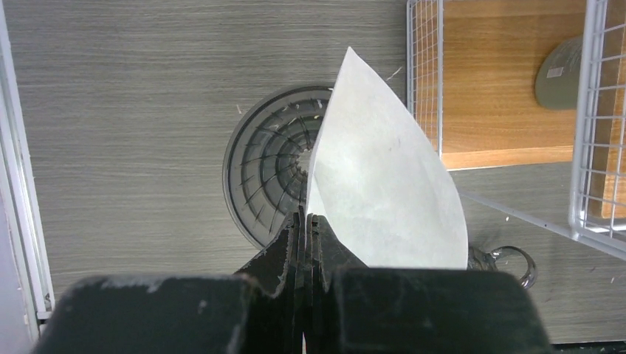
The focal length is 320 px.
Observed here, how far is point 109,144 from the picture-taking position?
370mm

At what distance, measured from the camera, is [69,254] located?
1.282 ft

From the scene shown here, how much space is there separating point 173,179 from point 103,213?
0.096 metres

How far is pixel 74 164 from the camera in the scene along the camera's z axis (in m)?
0.372

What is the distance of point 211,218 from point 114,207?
0.381 ft

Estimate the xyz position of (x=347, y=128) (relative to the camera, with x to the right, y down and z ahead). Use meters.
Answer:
(0.016, -0.023, 0.150)

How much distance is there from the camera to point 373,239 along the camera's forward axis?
0.513 ft

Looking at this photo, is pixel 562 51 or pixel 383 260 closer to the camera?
pixel 383 260

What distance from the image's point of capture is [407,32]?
0.366 meters

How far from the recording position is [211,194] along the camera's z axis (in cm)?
38.8

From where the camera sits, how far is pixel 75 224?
0.385 m

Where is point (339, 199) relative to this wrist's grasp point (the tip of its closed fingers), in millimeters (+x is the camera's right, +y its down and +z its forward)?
(16, -8, 4)

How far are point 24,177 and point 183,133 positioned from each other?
0.635 feet

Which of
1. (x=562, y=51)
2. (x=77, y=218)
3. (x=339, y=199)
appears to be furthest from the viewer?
(x=77, y=218)

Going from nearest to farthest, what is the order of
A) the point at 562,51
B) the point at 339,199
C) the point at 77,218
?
the point at 339,199
the point at 562,51
the point at 77,218

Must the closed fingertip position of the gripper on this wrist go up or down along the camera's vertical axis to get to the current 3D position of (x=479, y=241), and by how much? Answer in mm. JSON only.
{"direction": "down", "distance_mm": 66}

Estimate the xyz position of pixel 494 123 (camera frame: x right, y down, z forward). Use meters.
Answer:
(0.218, -0.065, 0.379)

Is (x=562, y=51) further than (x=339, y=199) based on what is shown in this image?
Yes

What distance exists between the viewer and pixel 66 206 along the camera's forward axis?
1.246 feet

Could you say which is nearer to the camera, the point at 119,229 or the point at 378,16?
the point at 378,16

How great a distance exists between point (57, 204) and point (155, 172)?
0.409 feet

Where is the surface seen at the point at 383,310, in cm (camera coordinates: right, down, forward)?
(0.7, 1.3, 3.1)

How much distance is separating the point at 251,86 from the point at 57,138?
233 mm

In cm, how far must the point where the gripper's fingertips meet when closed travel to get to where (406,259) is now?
5.4

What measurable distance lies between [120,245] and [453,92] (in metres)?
0.443

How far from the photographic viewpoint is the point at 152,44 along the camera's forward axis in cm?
35.3

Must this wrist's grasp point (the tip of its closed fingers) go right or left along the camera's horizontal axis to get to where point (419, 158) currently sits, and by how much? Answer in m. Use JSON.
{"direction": "right", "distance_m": 0.056}
